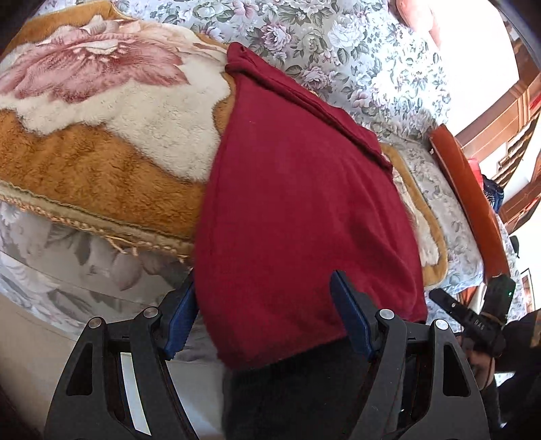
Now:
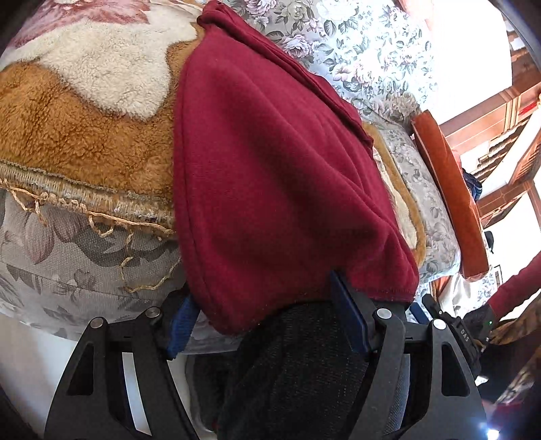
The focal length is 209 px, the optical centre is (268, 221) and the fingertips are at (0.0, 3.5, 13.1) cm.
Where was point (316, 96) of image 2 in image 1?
[338, 132]
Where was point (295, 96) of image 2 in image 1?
[318, 142]
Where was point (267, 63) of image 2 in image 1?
[292, 107]
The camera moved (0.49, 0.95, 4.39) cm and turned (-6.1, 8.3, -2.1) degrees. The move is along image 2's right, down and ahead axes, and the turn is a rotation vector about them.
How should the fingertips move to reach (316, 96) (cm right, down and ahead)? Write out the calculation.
Match in image 1: (338, 132)
Lens distortion: too large to triangulate
Depth ≈ 26.5 cm
Right of the camera ≈ 7.3 cm
Down from the camera ≈ -18.6 cm
Offset = (right, down, depth) − fingertips = (7.3, -18.6, 26.5) − (0.0, 3.5, 13.1) = (7.3, -22.1, 13.4) cm
Between the fingers? no
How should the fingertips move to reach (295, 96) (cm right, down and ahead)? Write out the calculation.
Match in image 1: (318, 142)
Lens distortion: too large to triangulate
Depth ≈ 18.5 cm
Right of the camera ≈ 2.8 cm
Down from the camera ≈ -12.7 cm
Offset = (right, down, depth) − fingertips = (2.8, -12.7, 18.5) − (0.0, 3.5, 13.1) = (2.8, -16.2, 5.4) cm
Between the fingers? no
